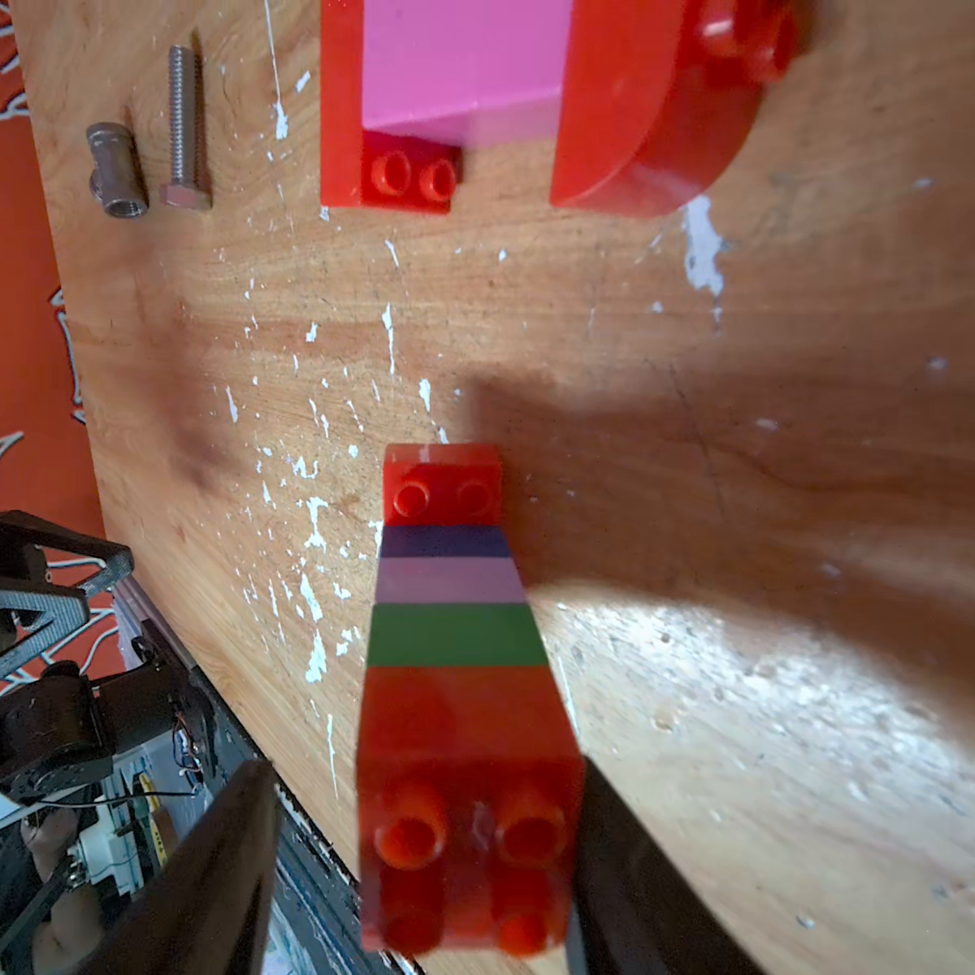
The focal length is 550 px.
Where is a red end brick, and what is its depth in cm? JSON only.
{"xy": [460, 810], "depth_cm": 7.7}
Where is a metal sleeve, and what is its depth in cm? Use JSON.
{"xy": [117, 169], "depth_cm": 34.2}
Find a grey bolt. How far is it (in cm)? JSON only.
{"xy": [186, 126], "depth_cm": 26.5}
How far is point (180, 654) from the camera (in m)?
0.53
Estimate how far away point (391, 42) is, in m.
0.12
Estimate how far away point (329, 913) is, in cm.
34.1
